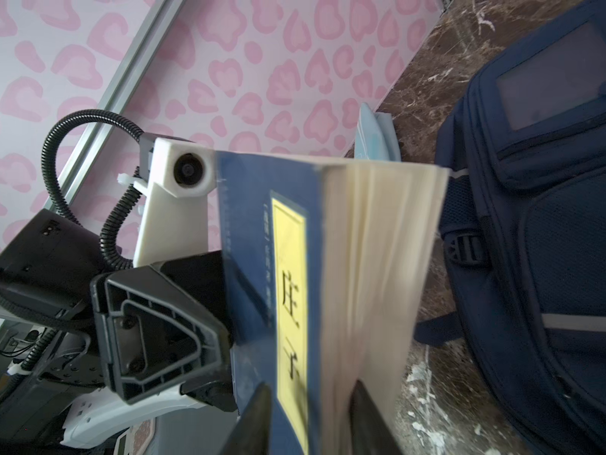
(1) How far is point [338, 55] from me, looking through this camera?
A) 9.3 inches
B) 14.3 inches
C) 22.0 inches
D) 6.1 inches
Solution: C)
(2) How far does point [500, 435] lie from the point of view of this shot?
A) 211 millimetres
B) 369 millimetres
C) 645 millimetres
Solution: A)
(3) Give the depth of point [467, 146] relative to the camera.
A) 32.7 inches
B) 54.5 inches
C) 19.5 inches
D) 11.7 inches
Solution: D)
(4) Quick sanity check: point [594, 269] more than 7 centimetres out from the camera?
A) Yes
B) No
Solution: A)
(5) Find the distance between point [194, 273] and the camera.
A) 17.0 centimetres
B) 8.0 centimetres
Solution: A)
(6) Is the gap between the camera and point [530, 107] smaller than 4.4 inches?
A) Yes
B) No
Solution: B)
